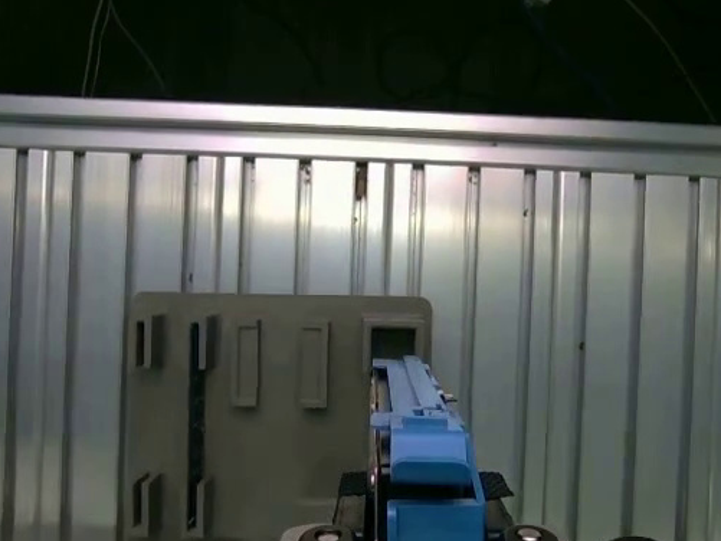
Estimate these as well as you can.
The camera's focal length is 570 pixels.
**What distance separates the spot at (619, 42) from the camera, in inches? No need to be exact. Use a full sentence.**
The spot at (619, 42) sits 49 inches from the camera.

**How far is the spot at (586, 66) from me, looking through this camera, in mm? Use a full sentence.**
The camera is separated from the spot at (586, 66) by 1242 millimetres.

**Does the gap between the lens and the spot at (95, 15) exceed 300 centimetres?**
No.

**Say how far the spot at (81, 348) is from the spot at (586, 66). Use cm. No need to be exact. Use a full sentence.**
Between the spot at (81, 348) and the spot at (586, 66), the distance is 120 centimetres.

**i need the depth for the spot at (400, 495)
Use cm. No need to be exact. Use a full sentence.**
The distance from the camera to the spot at (400, 495) is 13 centimetres.

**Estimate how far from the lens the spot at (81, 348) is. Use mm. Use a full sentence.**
Relative to the camera, the spot at (81, 348) sits at a depth of 407 millimetres.

